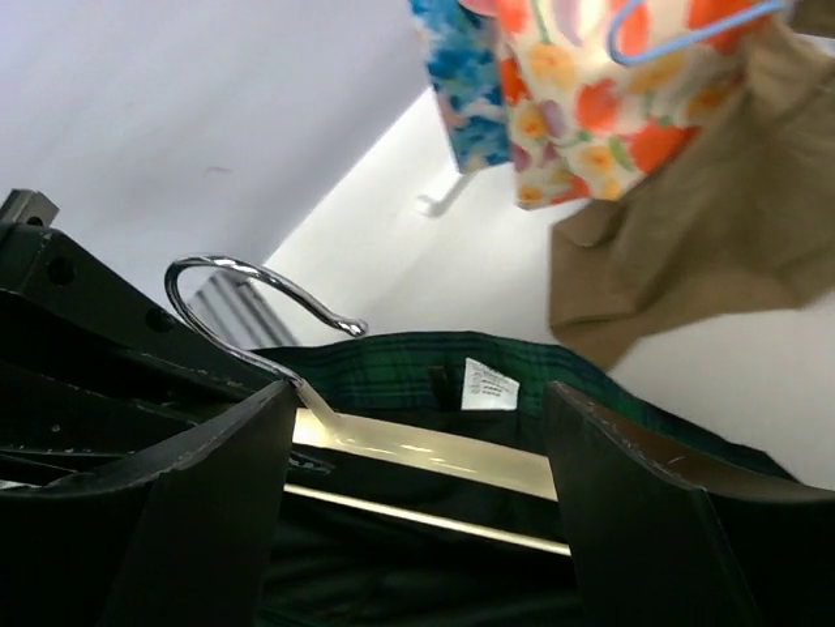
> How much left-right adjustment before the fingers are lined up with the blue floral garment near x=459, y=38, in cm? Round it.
2cm right
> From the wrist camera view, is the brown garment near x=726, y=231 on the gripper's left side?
No
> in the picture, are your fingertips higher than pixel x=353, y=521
Yes
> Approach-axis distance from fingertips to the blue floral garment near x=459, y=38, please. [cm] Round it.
21cm
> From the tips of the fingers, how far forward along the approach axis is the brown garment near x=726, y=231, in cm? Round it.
20cm
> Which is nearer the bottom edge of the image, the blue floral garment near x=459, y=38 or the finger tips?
The finger tips
